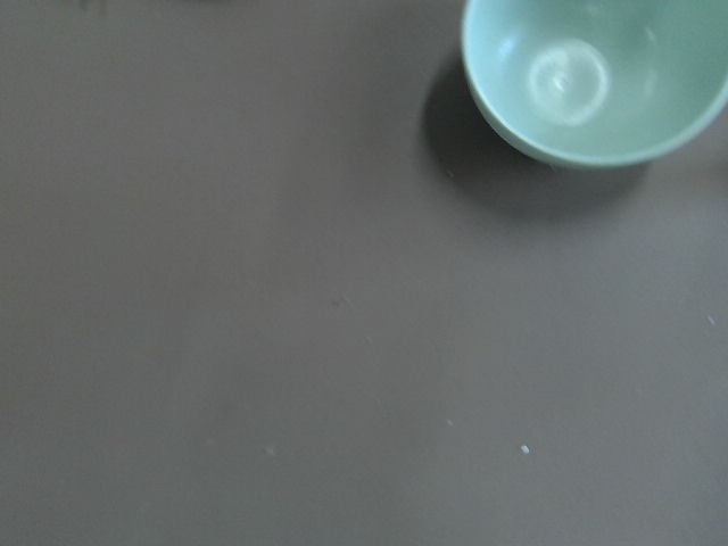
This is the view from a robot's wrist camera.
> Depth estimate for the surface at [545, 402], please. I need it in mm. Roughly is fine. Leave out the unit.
297
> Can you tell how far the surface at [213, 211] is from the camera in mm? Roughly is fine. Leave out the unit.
324
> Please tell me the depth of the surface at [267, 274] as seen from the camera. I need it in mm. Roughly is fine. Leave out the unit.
317
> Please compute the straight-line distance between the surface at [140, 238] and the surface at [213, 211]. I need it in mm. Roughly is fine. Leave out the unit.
48
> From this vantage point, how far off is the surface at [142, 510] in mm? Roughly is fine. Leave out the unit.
306
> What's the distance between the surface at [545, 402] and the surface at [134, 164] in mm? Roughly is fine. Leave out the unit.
286
